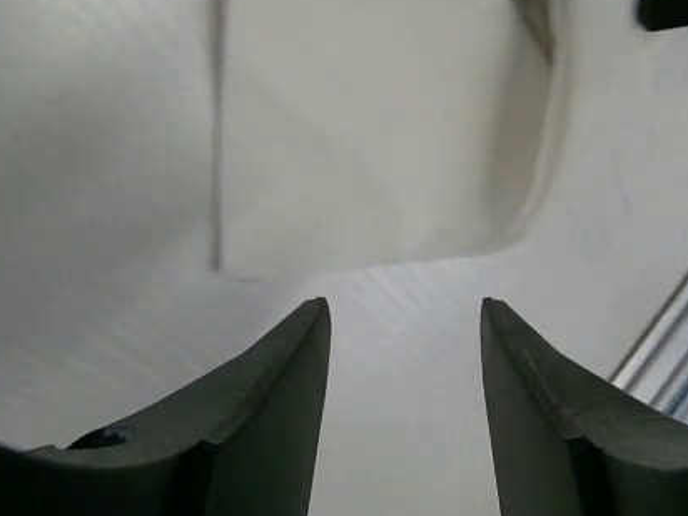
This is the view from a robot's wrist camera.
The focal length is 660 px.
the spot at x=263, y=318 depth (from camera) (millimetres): 200
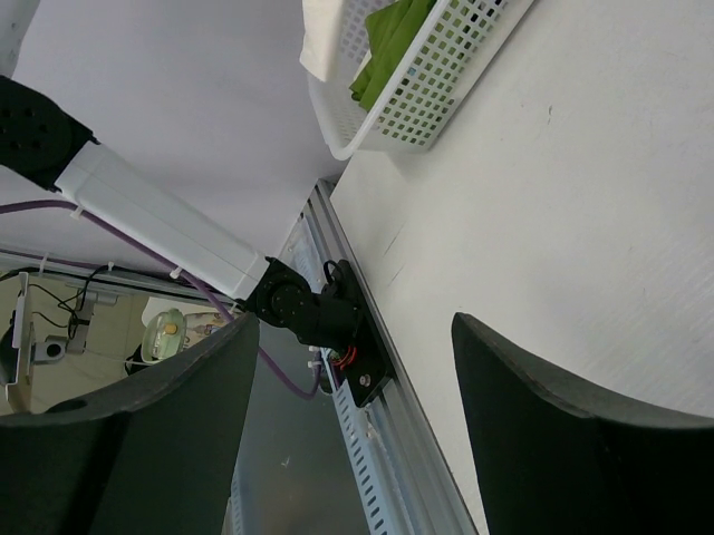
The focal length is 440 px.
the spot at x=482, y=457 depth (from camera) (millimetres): 116
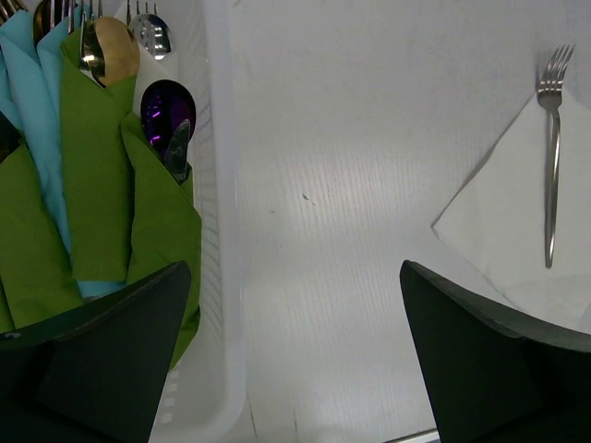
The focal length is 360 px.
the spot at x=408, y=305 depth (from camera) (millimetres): 142
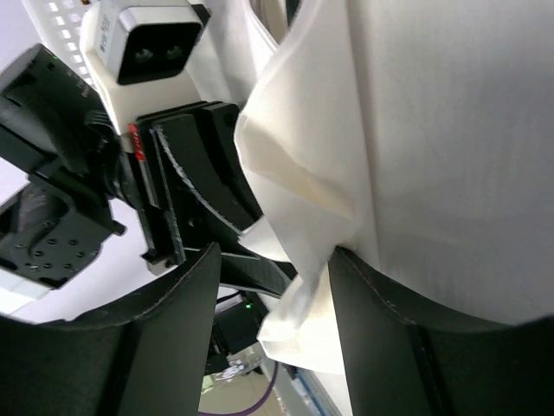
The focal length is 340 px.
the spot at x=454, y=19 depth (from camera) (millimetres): 80
